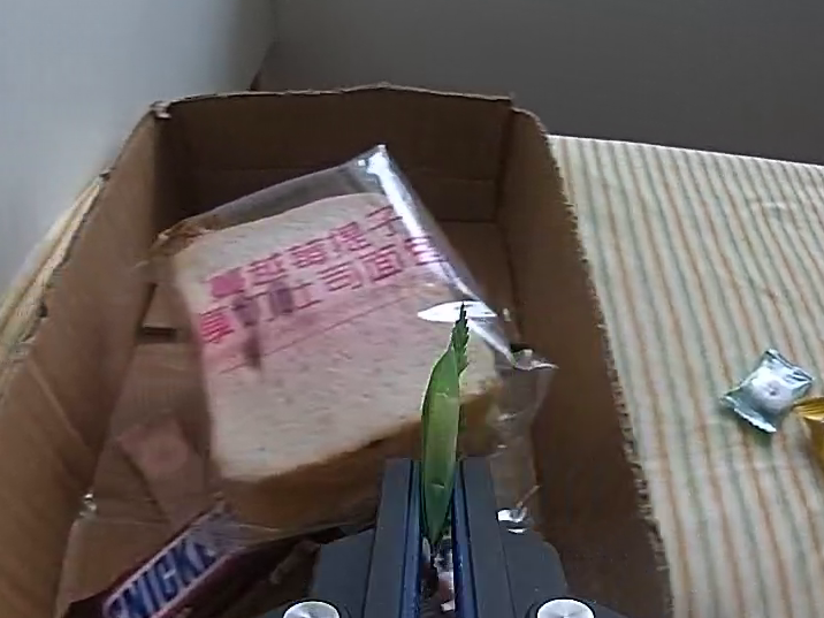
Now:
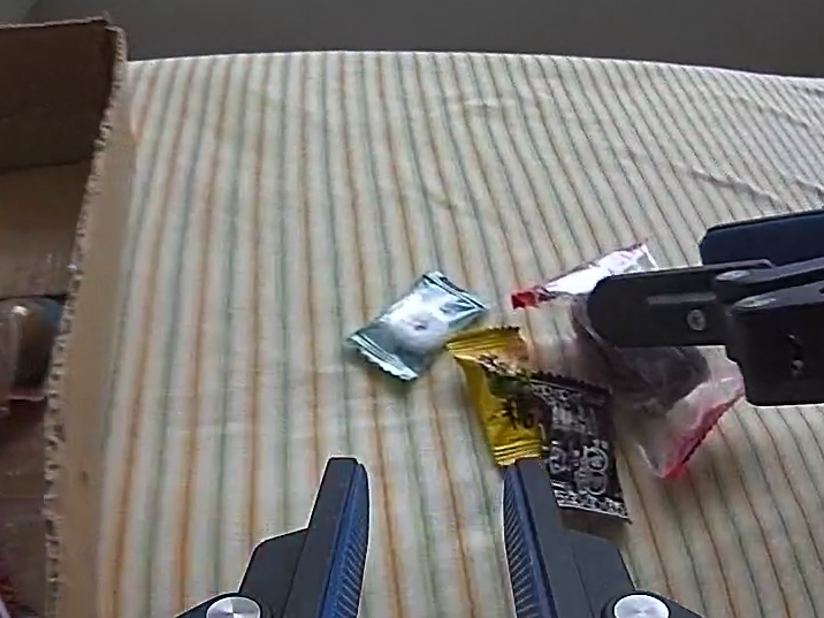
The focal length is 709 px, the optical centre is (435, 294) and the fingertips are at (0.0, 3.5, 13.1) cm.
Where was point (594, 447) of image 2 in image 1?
out of view
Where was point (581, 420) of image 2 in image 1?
out of view
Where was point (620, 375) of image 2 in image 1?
out of view
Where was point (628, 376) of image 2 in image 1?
out of view
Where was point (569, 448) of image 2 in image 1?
out of view
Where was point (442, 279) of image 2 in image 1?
[778, 355]
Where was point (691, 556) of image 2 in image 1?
out of view
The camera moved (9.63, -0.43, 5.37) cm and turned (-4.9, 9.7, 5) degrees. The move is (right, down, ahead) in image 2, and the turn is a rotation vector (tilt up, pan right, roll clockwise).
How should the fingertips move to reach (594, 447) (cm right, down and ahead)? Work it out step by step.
Same point in image 1: out of view, so can't triangulate
Depth by eye ≈ 19.5 cm
Right of the camera ≈ 4.5 cm
Down from the camera ≈ 4.3 cm
From the fingertips = (right, down, depth) − fingertips = (4.5, 4.3, 19.5) − (0.0, 3.5, 13.1) = (4.5, 0.8, 6.4) cm
Between the fingers? no
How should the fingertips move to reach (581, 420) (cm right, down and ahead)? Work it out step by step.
Same point in image 1: out of view, so can't triangulate
Depth by eye ≈ 20.1 cm
Right of the camera ≈ 4.3 cm
Down from the camera ≈ 3.7 cm
From the fingertips = (right, down, depth) − fingertips = (4.3, 3.7, 20.1) − (0.0, 3.5, 13.1) = (4.3, 0.2, 7.0) cm
Between the fingers? no
